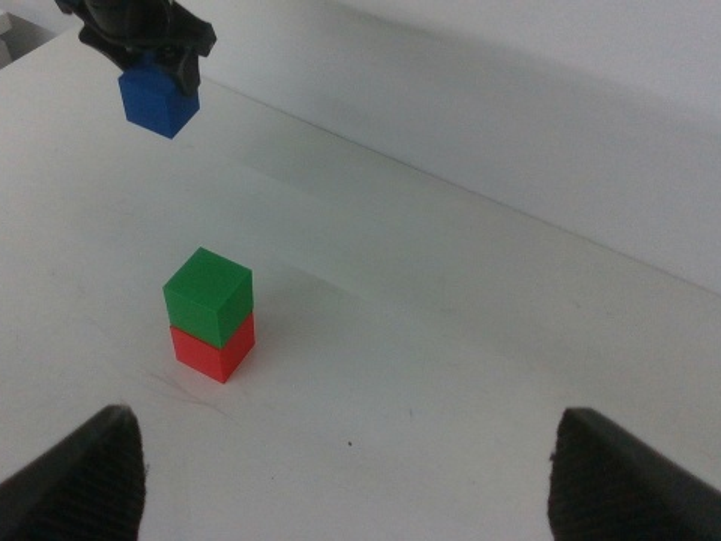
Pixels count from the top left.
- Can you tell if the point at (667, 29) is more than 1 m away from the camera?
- Nope
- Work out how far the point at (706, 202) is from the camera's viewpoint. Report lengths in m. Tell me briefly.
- Around 0.644 m.
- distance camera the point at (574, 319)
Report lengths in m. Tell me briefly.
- Maybe 0.665 m.
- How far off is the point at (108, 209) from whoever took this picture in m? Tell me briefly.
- The depth is 0.693 m.
